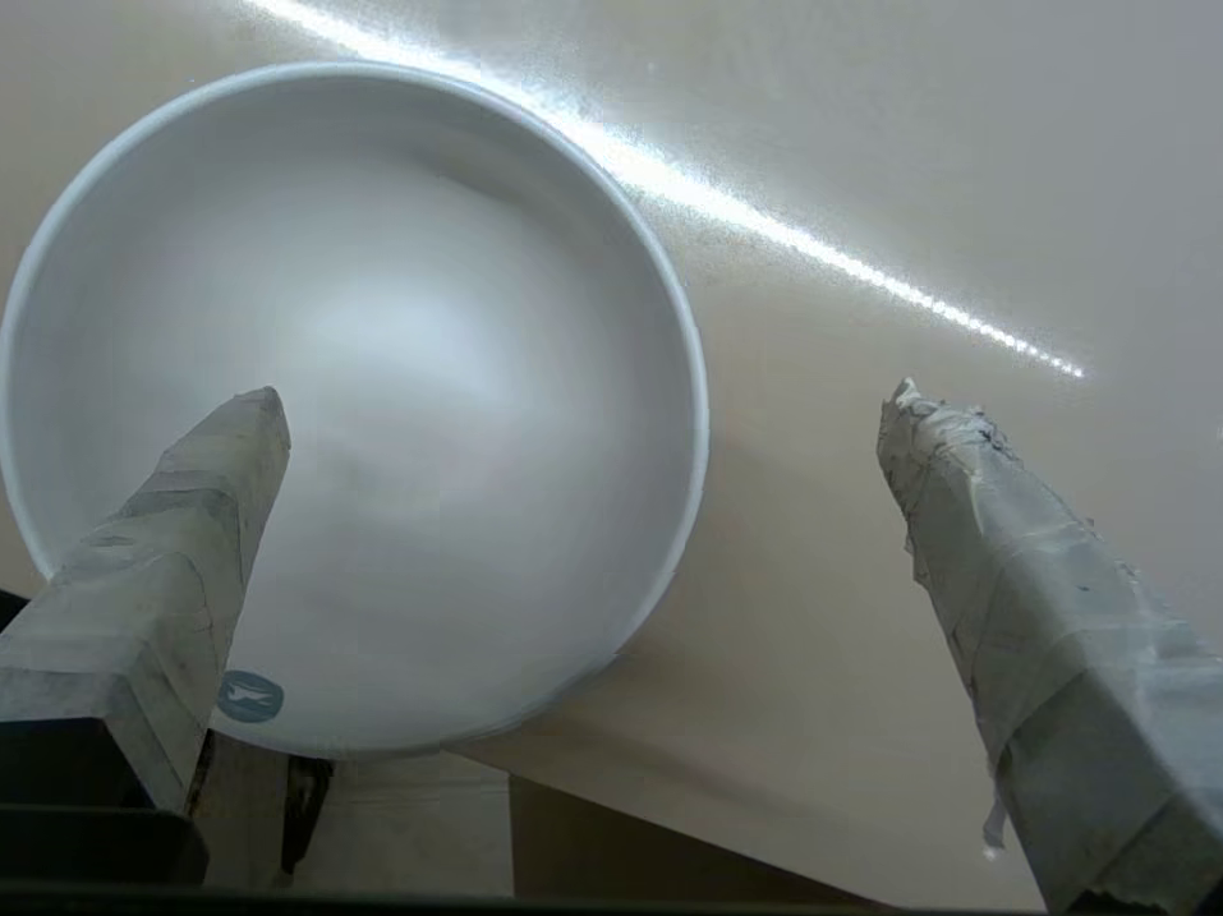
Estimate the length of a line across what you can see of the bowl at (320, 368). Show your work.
Actual span ≈ 11.6 cm
Opposite edges: (87, 164), (628, 639)
Span in the image = √((628 − 87)² + (639 − 164)²) = 720 px
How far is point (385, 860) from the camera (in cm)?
127.4
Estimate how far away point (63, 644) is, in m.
0.079
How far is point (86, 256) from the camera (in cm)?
13.3
